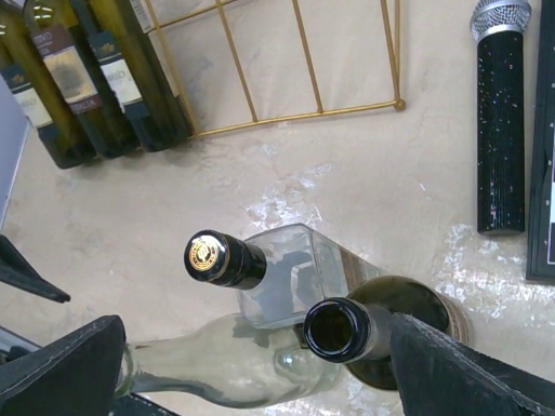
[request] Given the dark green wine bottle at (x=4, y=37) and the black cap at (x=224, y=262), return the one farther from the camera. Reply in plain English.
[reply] That's the dark green wine bottle.
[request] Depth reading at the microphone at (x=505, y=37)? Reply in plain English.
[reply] The microphone at (x=505, y=37) sits about 0.424 m away.
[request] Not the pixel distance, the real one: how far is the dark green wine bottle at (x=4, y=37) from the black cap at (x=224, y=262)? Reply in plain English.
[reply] approx 0.535 m
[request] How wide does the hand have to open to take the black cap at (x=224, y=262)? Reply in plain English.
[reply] I'd put it at 0.026 m.
